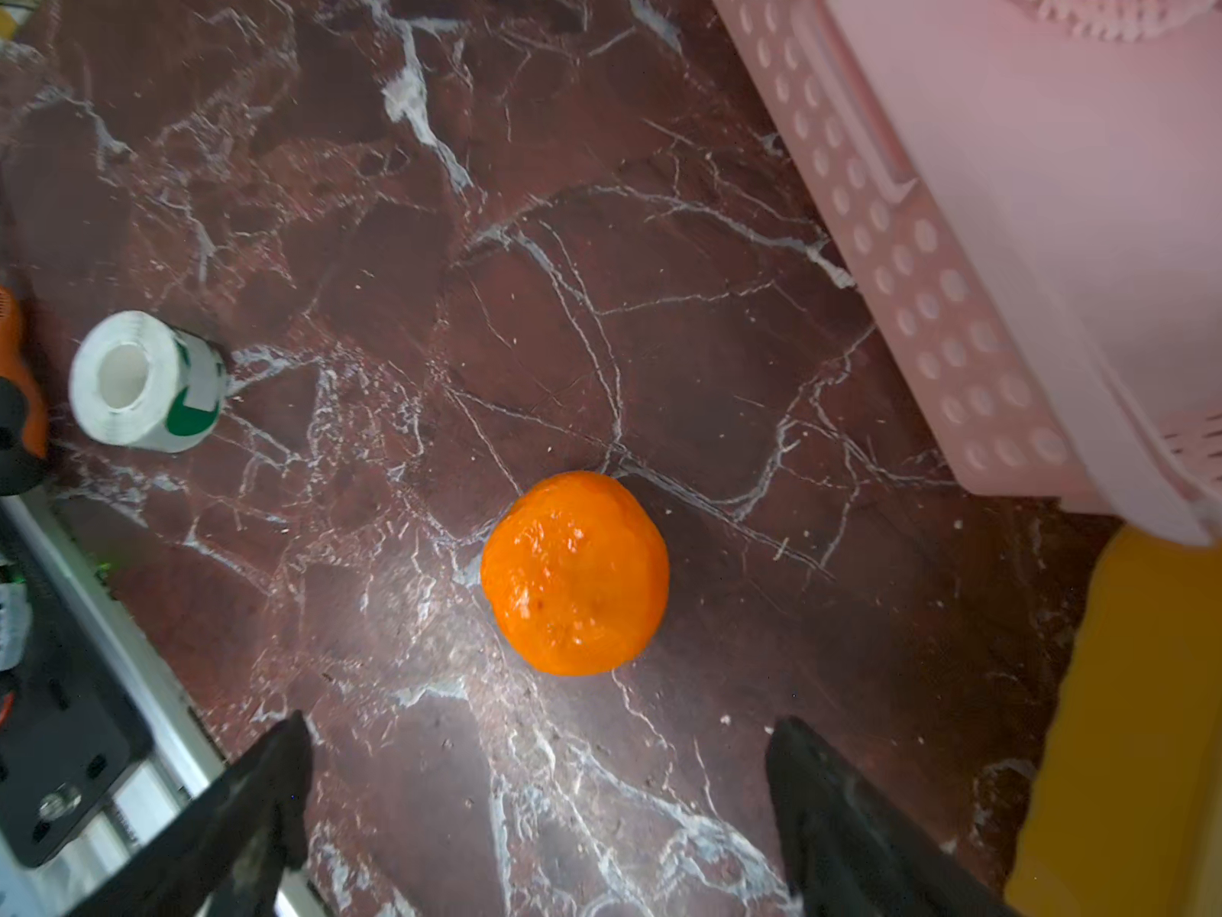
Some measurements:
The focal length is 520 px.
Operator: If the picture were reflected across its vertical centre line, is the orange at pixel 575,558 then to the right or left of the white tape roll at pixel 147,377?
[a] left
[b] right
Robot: a
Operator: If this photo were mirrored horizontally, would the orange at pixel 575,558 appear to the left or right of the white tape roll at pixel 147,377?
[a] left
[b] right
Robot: a
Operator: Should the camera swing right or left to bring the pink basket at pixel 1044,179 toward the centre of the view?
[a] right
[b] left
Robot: a
